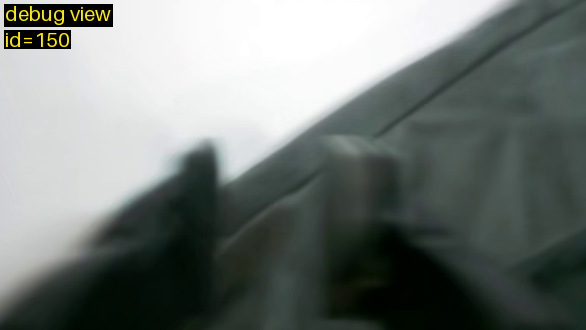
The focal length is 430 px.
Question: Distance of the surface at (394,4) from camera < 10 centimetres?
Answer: No

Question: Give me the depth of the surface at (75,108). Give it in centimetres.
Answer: Depth: 20.4 centimetres.

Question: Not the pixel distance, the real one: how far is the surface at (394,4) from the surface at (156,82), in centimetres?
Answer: It's about 10.7 centimetres.

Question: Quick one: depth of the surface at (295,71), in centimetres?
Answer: Depth: 17.8 centimetres.

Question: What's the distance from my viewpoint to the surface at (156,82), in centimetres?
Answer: I'd say 19.4 centimetres.

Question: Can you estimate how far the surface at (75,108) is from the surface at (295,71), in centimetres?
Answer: The distance is about 10.9 centimetres.

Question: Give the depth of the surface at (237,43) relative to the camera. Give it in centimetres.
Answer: Its depth is about 18.5 centimetres.

